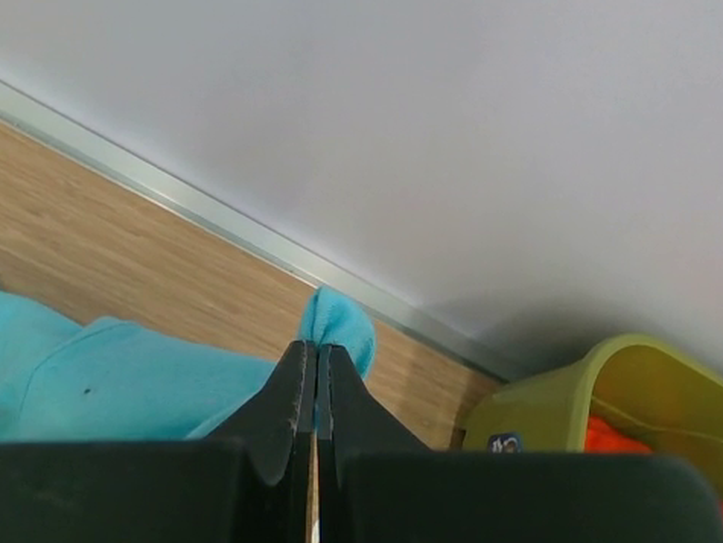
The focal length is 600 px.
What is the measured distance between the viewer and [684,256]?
414mm

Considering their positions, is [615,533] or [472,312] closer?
[615,533]

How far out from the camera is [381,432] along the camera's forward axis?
0.087m

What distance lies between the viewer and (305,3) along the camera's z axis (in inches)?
12.78

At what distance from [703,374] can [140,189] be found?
1.550ft

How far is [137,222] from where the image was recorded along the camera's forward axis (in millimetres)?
463

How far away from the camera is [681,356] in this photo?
46.4 centimetres

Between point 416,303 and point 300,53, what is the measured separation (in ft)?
0.945

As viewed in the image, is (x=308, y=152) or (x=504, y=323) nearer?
(x=308, y=152)

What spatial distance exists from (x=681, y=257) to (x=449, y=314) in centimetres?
21.6

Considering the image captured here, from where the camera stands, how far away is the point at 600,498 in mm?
33

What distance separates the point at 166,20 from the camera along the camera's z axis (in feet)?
1.184

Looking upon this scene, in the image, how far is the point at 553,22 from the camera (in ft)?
0.969

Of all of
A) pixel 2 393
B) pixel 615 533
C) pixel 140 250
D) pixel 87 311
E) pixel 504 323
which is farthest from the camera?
pixel 504 323

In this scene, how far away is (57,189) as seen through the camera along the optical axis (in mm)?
440

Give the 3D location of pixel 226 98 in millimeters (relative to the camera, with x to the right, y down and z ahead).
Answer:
(-93, -119, 406)

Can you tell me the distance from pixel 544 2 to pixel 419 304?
13.14 inches

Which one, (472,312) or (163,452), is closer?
(163,452)

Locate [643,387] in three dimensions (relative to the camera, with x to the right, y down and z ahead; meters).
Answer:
(0.239, 0.098, 0.515)

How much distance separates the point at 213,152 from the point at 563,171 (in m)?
0.259

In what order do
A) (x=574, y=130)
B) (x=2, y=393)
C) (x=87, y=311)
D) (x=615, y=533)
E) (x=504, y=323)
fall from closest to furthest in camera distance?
1. (x=615, y=533)
2. (x=2, y=393)
3. (x=574, y=130)
4. (x=87, y=311)
5. (x=504, y=323)

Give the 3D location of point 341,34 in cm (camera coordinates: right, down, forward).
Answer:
(-1.1, -13.3, 33.5)

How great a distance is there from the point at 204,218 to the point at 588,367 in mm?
324
